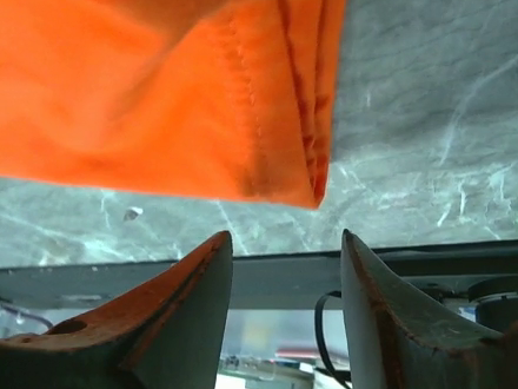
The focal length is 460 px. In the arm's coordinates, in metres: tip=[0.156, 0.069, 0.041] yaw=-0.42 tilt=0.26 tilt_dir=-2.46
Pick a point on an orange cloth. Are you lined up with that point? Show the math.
Orange cloth: pixel (120, 46)
Spot straight below the gripper: (291, 194)
Offset right in the image ≈ -0.040 m
Offset up in the image ≈ 0.059 m
Image right, in the arm's axes = (cos(yaw), sin(yaw)) = (cos(-0.42), sin(-0.42)) = (0.913, -0.408)
Image up, in the arm's axes = (-sin(yaw), cos(yaw)) = (0.408, 0.913)
Move = offset right × image right + offset up × image up = -0.040 × (0.913, -0.408) + 0.059 × (0.408, 0.913) = (-0.012, 0.070) m
New position = tip + move = (0.156, 0.069) + (-0.012, 0.070) = (0.144, 0.139) m
Distance to move = √((-0.012)² + 0.070²) = 0.071 m
Lined up (within 0.02 m)? 0.071 ≥ 0.02, so no
